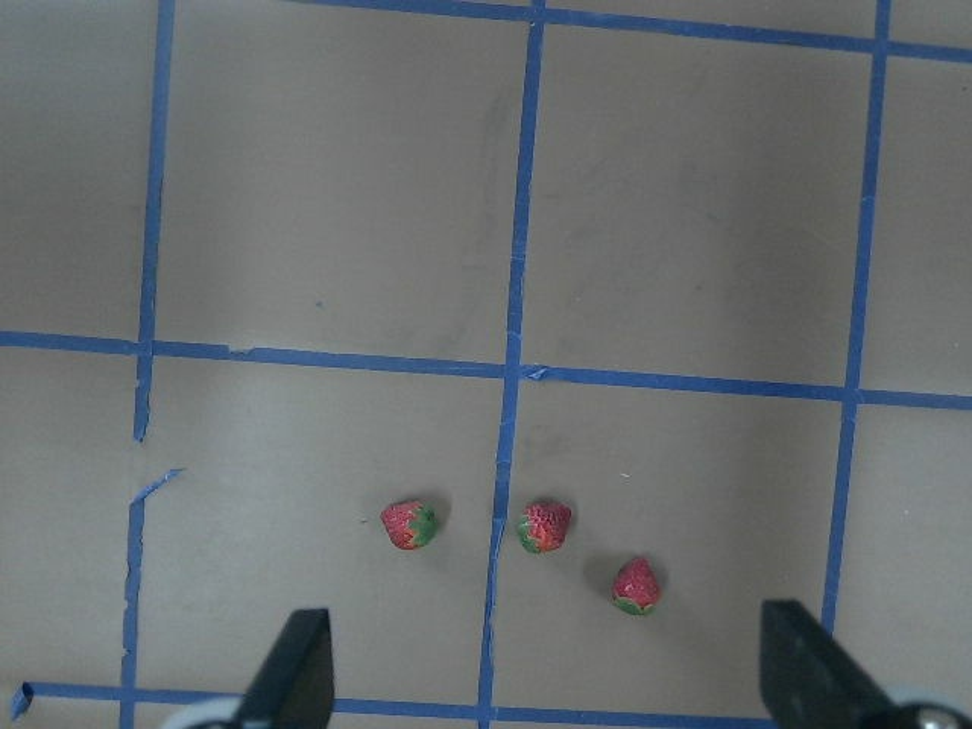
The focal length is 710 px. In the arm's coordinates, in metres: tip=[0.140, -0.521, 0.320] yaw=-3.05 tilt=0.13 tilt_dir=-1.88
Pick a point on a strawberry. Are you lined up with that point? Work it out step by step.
Strawberry: pixel (410, 520)
Going straight down, the gripper lands at: (488, 459)
Gap right in the image ≈ -0.051 m
Gap up in the image ≈ -0.034 m
Image right, in the arm's axes = (cos(yaw), sin(yaw)) = (cos(-3.05), sin(-3.05)) = (-0.996, -0.091)
Image up, in the arm's axes = (-sin(yaw), cos(yaw)) = (0.091, -0.996)
Move = gap right × image right + gap up × image up = -0.051 × (-0.996, -0.091) + (-0.034) × (0.091, -0.996) = (0.048, 0.039) m
Target = tip + move = (0.140, -0.521) + (0.048, 0.039) = (0.188, -0.482) m
Distance to move = √(0.048² + 0.039²) = 0.062 m
Lined up (within 0.02 m)? 0.062 ≥ 0.02, so no
